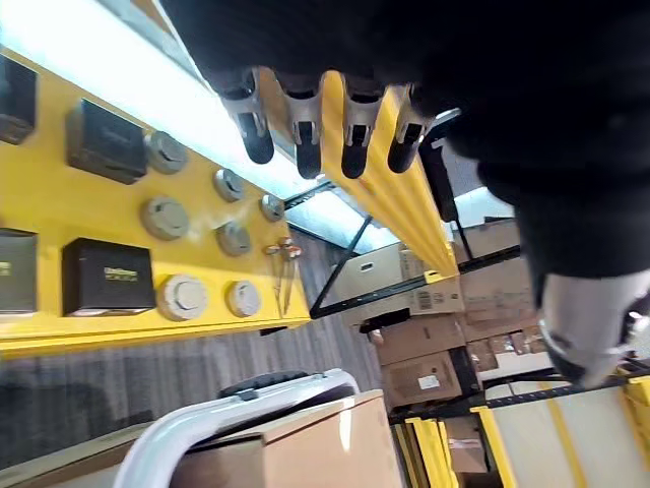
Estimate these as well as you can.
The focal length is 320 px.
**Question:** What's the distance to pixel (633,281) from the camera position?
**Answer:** Somewhere near 6.2cm.

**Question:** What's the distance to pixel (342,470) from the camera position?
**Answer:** Somewhere near 32.5cm.

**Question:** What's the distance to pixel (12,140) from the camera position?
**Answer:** Somewhere near 44.7cm.

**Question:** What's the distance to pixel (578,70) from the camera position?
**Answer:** Somewhere near 4.4cm.

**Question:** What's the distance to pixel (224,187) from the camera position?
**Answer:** Somewhere near 81.0cm.

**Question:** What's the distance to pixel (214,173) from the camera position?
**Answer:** Somewhere near 81.1cm.

